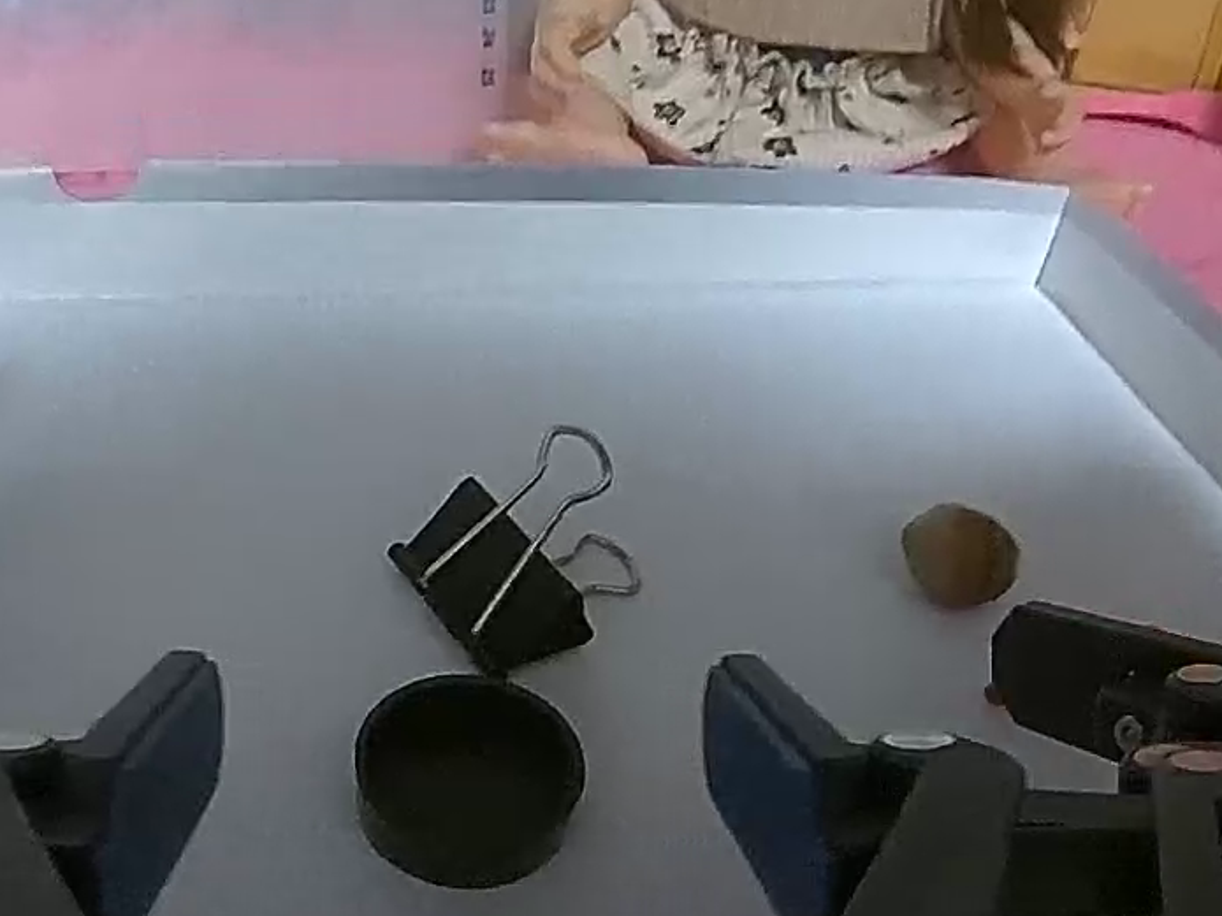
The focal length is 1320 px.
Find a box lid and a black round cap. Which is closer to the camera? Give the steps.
Box lid: pixel (245, 428), depth ≈ 25.9 cm
Black round cap: pixel (472, 785), depth ≈ 18.4 cm
Comparison: 18.4 < 25.9
Closer to the camera: black round cap
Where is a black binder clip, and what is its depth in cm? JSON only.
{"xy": [507, 565], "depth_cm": 21.8}
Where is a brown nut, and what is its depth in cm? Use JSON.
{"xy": [960, 554], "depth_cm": 23.3}
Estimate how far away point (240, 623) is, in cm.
21.5
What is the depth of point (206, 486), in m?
0.243
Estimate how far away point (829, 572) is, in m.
0.243
